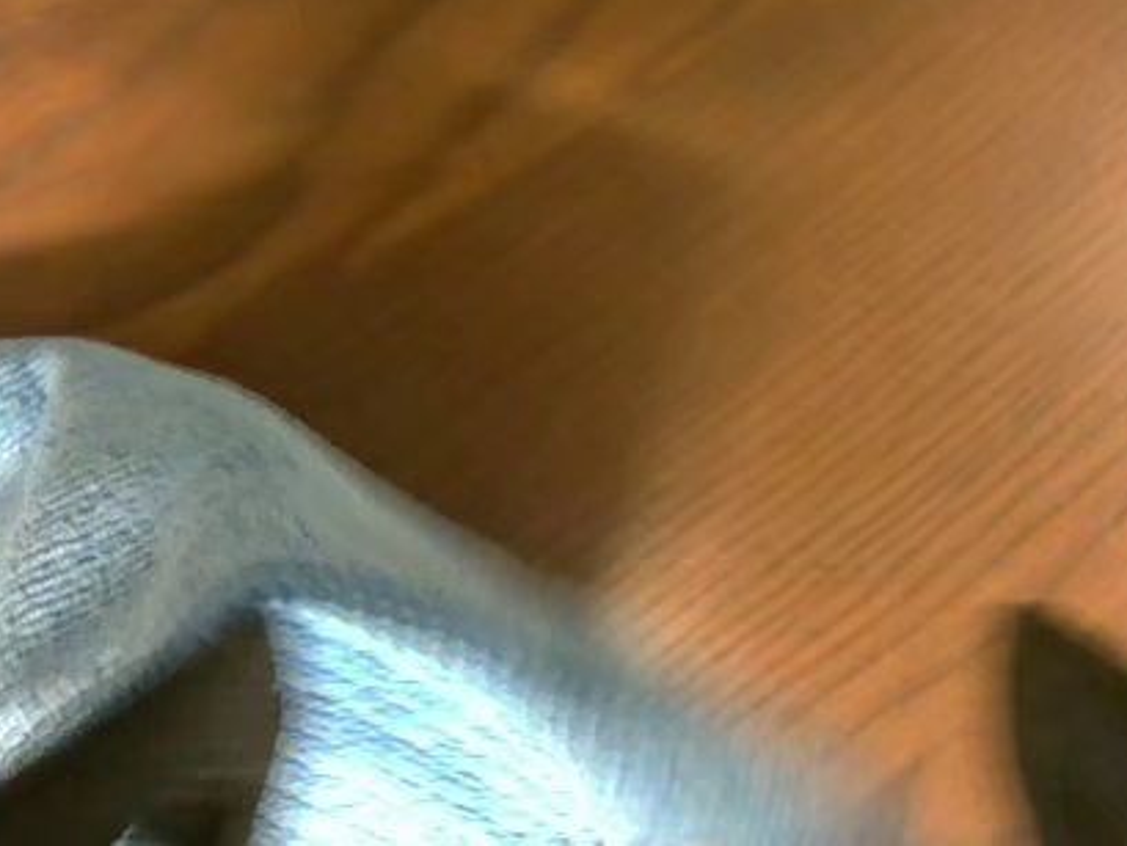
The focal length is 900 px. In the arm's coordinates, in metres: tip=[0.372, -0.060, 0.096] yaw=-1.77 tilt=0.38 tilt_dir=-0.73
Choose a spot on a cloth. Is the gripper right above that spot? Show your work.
Cloth: at (42, 500)
Where the gripper would land: (536, 455)
Offset right in the image ≈ -0.089 m
Offset up in the image ≈ 0.000 m
Image right, in the arm's axes = (cos(yaw), sin(yaw)) = (cos(-1.77), sin(-1.77)) = (-0.198, -0.980)
Image up, in the arm's axes = (-sin(yaw), cos(yaw)) = (0.980, -0.198)
Move = offset right · image right + offset up · image up = -0.089 · (-0.198, -0.980) + 0.000 · (0.980, -0.198) = (0.018, 0.087) m
Goal = tip + move = (0.372, -0.060) + (0.018, 0.087) = (0.390, 0.027) m
Distance to move = √(0.018² + 0.087²) = 0.089 m
Lined up (within 0.02 m)? 0.089 ≥ 0.02, so no
